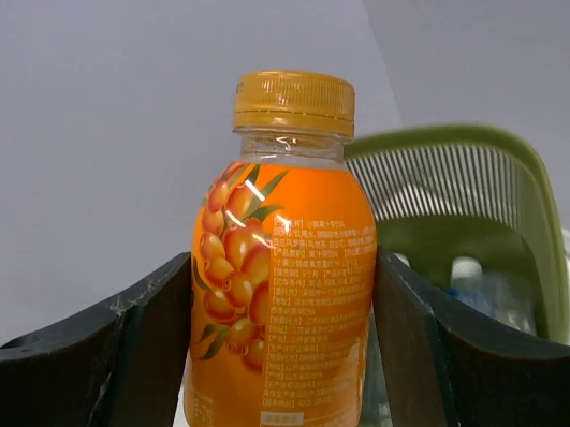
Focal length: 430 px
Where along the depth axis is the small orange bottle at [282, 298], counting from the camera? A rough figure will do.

Maybe 11 cm.

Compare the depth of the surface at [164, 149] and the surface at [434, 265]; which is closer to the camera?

The surface at [434, 265] is nearer the lens.

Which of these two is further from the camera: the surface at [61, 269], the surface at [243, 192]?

The surface at [61, 269] is farther.

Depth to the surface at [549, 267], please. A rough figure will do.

About 25 cm from the camera.

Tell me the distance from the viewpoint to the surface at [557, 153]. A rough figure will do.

Depth: 49 cm.

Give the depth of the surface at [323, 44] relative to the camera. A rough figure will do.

About 58 cm from the camera.

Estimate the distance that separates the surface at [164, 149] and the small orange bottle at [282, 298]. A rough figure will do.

46 cm

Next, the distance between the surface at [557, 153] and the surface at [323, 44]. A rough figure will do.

roughly 33 cm

